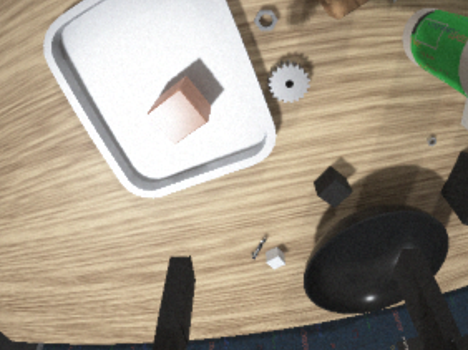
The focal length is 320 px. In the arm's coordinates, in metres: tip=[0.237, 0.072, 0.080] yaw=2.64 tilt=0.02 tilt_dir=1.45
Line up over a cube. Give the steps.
Cube: pixel (180, 111)
Going straight down, the gripper lands at: (271, 119)
Offset right in the picture: about -0.071 m
Offset up in the picture: about 0.018 m
Picture right, in the arm's axes = (cos(yaw), sin(yaw)) = (cos(2.64), sin(2.64)) = (-0.877, 0.481)
Picture up, in the arm's axes = (-sin(yaw), cos(yaw)) = (-0.481, -0.877)
Move = offset right * picture right + offset up * picture up = -0.071 * (-0.877, 0.481) + 0.018 * (-0.481, -0.877) = (0.054, -0.050) m
Target = tip + move = (0.237, 0.072) + (0.054, -0.050) = (0.291, 0.022) m
Length of the move = sqrt(0.054^2 + (-0.050)^2) = 0.074 m
Lined up before moving (within 0.02 m)? 0.074 >= 0.02, so no
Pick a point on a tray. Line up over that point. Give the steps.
Tray: pixel (148, 62)
Going straight down, the gripper lands at: (271, 119)
Offset right in the picture: about -0.101 m
Offset up in the picture: about 0.052 m
Picture right, in the arm's axes = (cos(yaw), sin(yaw)) = (cos(2.64), sin(2.64)) = (-0.877, 0.481)
Picture up, in the arm's axes = (-sin(yaw), cos(yaw)) = (-0.481, -0.877)
Move = offset right * picture right + offset up * picture up = -0.101 * (-0.877, 0.481) + 0.052 * (-0.481, -0.877) = (0.064, -0.094) m
Target = tip + move = (0.237, 0.072) + (0.064, -0.094) = (0.301, -0.022) m
Length of the move = sqrt(0.064^2 + (-0.094)^2) = 0.114 m
Lined up before moving (within 0.02 m)? 0.114 >= 0.02, so no
